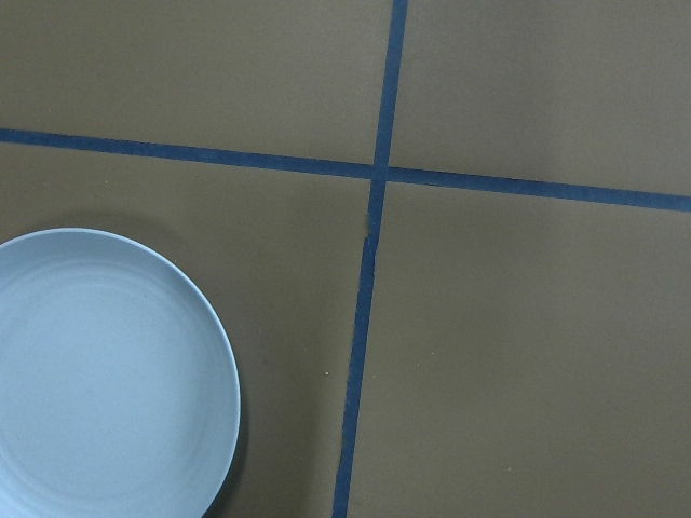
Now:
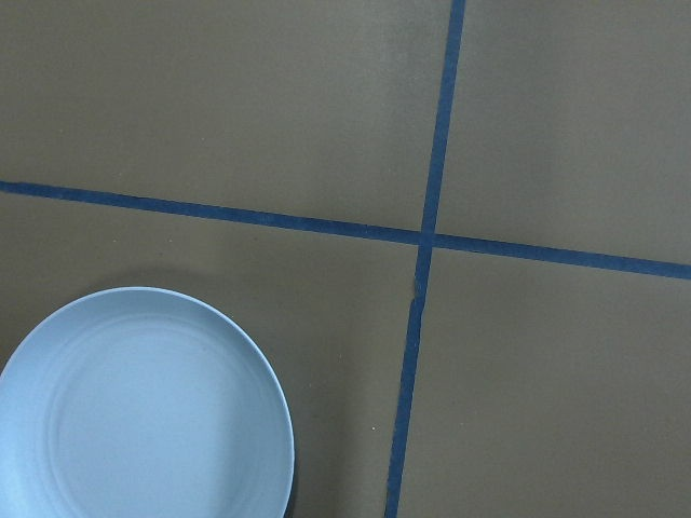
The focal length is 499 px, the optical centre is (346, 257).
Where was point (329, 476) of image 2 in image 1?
[282, 424]
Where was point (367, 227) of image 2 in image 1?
[316, 161]
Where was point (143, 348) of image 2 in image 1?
[80, 296]
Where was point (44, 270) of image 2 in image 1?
out of view
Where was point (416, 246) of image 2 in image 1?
[368, 181]
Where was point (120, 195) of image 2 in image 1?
[51, 134]
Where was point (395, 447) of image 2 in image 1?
[350, 392]
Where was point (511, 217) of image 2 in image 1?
[468, 147]
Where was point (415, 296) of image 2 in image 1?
[368, 234]
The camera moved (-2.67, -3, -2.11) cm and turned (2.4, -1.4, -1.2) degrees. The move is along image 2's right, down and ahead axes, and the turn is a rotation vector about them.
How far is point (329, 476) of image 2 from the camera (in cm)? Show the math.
Match in image 1: (282, 424)
Lens distortion: small
Without the rotation = (282, 424) rotated by (-2.4, 1.4, 1.2) degrees = (290, 446)
Shift in x = 290 - 329 = -39 px
Pixels from centre = 290 - 346 = -56 px
Depth = (focal length · move right - pixels from centre · move ahead) / shift = (499 · (-2.67) - (-56) · (-2.11)) / (-39) = (-1332.33 - 118.16) / (-39) = -1450.49 / (-39) = 37.2 cm
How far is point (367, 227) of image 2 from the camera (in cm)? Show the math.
Match in image 1: (316, 161)
Lens distortion: small
Without the rotation = (316, 161) rotated by (-2.4, 1.4, 1.2) degrees = (330, 182)
Shift in y = 182 - 227 = -45 px
Pixels from centre = 182 - 257 = -75 px
Depth = (focal length · move down - pixels from centre · move ahead) / shift = (499 · (-3) - (-75) · (-2.11)) / (-45) = (-1497 - 158.25) / (-45) = -1655.25 / (-45) = 36.8 cm
